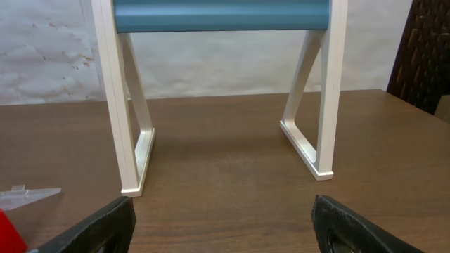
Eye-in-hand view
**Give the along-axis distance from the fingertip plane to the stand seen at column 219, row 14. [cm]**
23.2 centimeters

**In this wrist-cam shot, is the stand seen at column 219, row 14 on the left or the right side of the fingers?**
Left

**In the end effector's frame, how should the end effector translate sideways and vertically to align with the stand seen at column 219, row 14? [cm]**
1.0 centimeters to the left and 6.3 centimeters up

